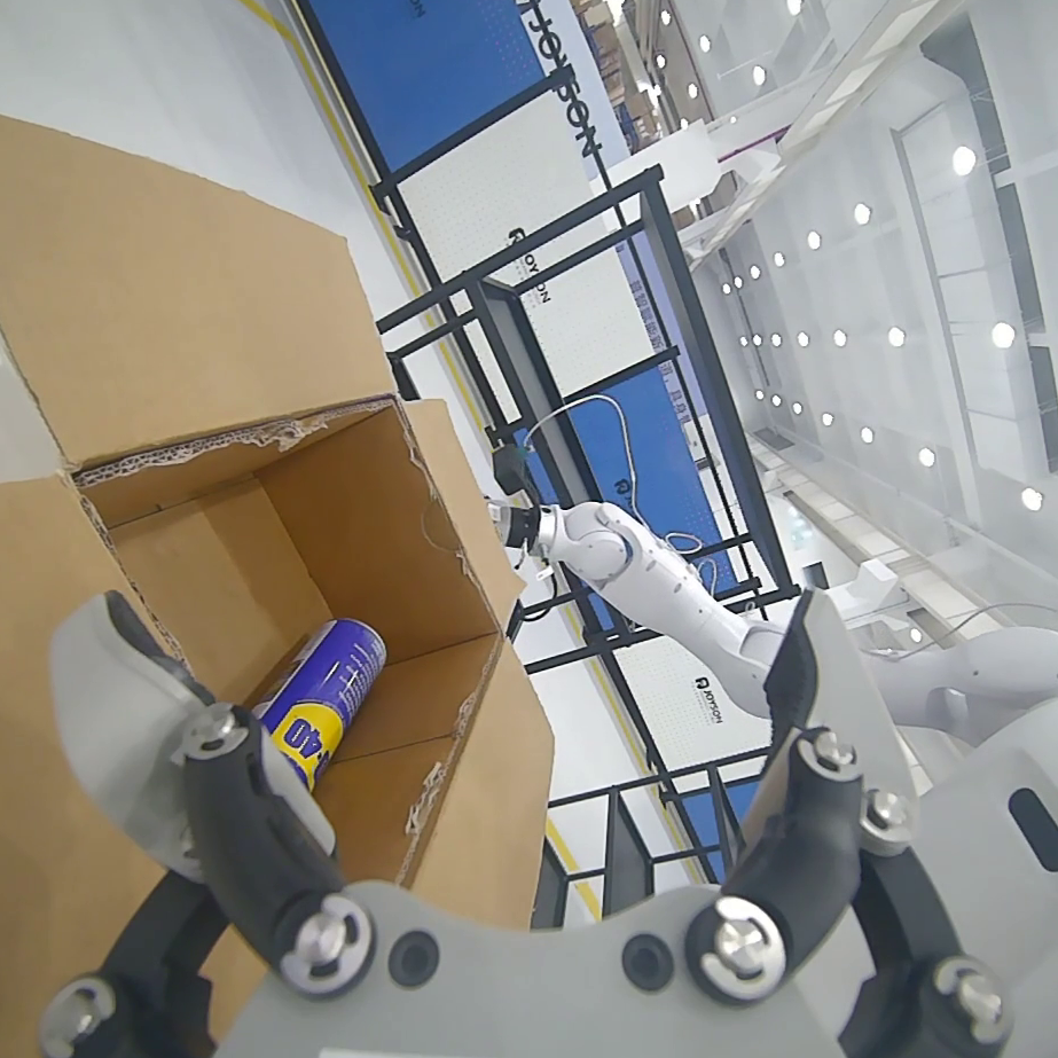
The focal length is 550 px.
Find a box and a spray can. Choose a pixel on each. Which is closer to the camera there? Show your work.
Box: pixel (174, 299), depth ≈ 22.7 cm
Spray can: pixel (327, 705), depth ≈ 37.3 cm
Depths: 22.7 < 37.3
Closer to the camera: box
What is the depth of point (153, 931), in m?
0.077
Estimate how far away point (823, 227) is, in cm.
497.4
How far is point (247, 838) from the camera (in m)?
0.072
